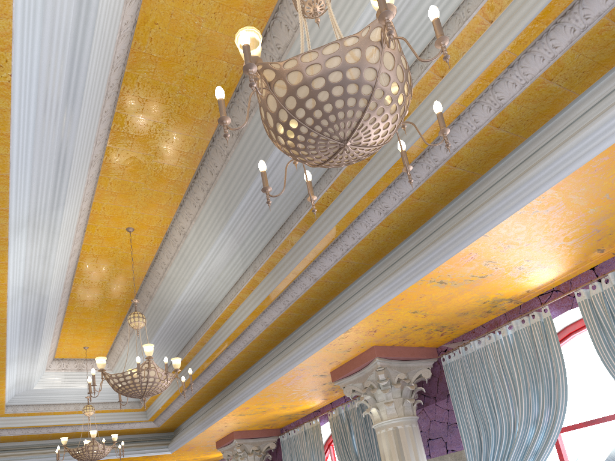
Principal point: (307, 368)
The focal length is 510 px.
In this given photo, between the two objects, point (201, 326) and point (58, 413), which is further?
point (58, 413)

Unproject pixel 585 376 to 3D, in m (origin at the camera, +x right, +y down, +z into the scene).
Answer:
(3.08, 0.09, 5.70)

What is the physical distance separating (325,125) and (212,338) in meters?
5.58

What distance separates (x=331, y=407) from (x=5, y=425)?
6.11m

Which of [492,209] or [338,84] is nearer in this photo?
[338,84]

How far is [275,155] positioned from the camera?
4579 mm

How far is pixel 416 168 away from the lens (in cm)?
413

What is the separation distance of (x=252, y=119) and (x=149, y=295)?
11.9 feet

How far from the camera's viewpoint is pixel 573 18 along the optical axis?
3.01 metres

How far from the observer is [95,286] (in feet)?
23.8

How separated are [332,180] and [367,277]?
4.60ft

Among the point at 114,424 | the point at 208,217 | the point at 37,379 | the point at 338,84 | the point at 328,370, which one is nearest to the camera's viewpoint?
the point at 338,84

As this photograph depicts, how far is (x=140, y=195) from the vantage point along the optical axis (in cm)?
555

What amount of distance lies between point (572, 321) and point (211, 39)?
4519 millimetres

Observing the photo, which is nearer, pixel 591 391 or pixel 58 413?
pixel 591 391

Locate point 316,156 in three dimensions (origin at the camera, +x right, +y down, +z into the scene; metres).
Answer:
(0.04, -0.97, 2.36)

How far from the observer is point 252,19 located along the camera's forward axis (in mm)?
3840

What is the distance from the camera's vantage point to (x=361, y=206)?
457cm

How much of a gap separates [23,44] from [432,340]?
5072 mm

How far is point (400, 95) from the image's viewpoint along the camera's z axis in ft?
7.20

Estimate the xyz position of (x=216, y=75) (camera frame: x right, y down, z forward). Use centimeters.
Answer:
(-75, -243, 426)

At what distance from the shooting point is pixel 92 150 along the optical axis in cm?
452

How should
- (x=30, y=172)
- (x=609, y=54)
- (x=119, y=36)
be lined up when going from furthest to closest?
(x=30, y=172)
(x=119, y=36)
(x=609, y=54)
